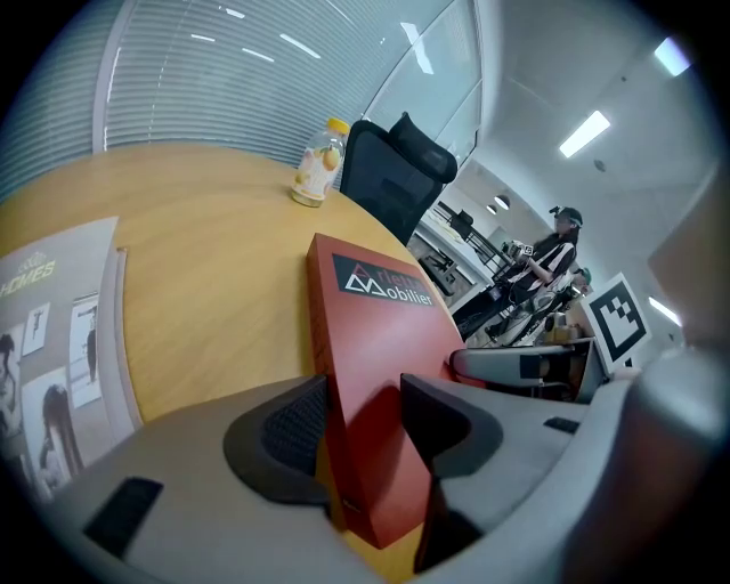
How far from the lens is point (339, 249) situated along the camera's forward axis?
0.502 feet

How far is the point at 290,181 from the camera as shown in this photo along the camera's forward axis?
37.3 cm

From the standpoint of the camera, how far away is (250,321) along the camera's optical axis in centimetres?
12.0

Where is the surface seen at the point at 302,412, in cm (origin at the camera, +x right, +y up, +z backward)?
(-2.7, -5.3, -6.5)

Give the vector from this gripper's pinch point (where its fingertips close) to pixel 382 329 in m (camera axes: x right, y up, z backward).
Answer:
(0.006, 0.027, -0.014)

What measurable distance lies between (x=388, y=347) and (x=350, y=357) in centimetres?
2.9

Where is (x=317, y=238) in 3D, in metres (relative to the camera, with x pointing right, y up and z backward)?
(-0.042, 0.050, -0.153)

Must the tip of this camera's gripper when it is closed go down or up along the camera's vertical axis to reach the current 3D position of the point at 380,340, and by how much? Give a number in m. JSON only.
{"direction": "up", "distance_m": 0.020}

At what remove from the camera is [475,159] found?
8.171 ft

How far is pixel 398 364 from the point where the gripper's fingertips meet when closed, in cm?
1.7

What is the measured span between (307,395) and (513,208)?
4953mm

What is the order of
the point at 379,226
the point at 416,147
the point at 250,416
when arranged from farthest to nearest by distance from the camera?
the point at 416,147 > the point at 379,226 > the point at 250,416

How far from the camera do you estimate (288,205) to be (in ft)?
0.909

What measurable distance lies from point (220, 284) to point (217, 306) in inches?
0.91

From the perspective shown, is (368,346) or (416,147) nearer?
(368,346)

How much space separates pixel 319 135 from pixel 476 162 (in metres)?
3.970

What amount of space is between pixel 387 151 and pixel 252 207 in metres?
0.574

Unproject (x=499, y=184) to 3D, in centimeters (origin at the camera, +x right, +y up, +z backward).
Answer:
(277.1, 222.0, -264.4)

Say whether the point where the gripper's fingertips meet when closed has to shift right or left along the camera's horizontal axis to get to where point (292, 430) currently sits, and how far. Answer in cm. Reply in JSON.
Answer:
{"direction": "left", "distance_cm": 3.7}

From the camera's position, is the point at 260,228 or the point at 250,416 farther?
the point at 260,228

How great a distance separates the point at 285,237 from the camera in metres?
0.212

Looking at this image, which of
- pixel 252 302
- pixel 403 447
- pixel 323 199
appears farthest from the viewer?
pixel 323 199

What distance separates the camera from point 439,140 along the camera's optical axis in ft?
4.720

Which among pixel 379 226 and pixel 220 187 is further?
pixel 379 226

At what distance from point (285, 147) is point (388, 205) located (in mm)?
542

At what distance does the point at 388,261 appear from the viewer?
17.9 centimetres

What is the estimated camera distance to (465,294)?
1038 millimetres
